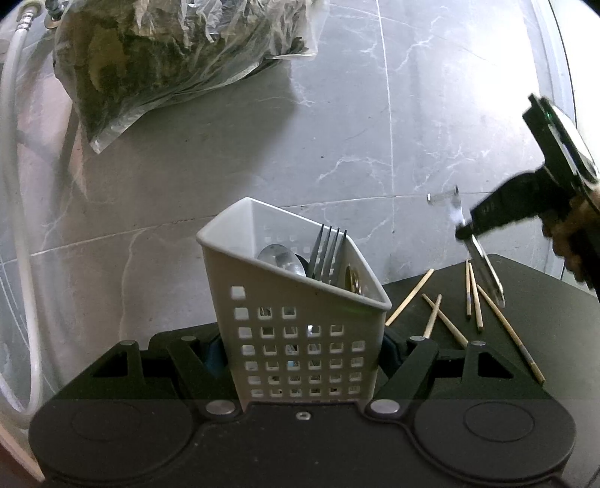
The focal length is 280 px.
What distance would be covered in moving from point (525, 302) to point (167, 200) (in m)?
0.553

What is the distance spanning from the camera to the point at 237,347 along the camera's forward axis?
0.389 ft

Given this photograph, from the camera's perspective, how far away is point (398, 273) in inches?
18.33

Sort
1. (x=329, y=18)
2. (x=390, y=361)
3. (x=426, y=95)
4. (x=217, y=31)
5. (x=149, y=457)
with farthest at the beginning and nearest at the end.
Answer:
(x=426, y=95), (x=329, y=18), (x=217, y=31), (x=390, y=361), (x=149, y=457)

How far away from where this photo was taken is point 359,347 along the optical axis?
115 millimetres

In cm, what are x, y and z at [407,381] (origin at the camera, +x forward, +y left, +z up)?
(7.4, -3.0, -3.6)

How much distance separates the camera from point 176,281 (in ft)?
1.147

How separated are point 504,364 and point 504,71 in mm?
748

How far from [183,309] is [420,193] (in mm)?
414

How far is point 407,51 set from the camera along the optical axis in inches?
13.79

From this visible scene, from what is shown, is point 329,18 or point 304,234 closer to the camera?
point 304,234

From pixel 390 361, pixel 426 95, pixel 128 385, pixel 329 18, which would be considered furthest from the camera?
pixel 426 95

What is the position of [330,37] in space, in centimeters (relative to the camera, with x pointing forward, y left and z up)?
(30.6, -3.5, 31.6)

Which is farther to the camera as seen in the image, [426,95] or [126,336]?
[426,95]

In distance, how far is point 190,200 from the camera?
0.324 m

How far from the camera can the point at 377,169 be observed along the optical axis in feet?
1.297

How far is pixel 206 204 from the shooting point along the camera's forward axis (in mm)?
332

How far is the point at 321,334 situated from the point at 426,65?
49.4 centimetres

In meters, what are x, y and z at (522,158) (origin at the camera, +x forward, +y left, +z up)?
(0.535, -0.561, 0.262)

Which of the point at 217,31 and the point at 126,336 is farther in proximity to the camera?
the point at 126,336

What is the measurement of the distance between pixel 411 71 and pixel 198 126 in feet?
1.134

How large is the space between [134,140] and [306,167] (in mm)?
228

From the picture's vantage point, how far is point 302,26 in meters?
0.213
